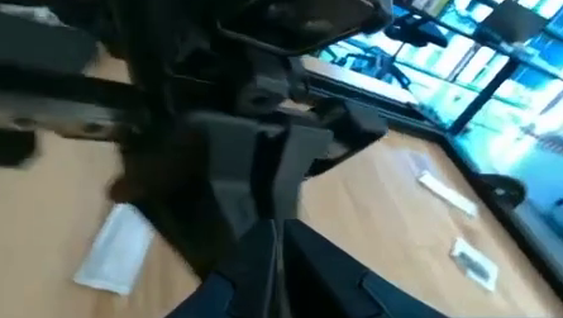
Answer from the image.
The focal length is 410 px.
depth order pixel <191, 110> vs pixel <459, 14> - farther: Pixel <459, 14>.
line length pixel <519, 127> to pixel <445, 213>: 4491mm.
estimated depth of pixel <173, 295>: 268mm.
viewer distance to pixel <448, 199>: 566mm.
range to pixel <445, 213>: 534mm.
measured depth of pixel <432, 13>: 2285mm.
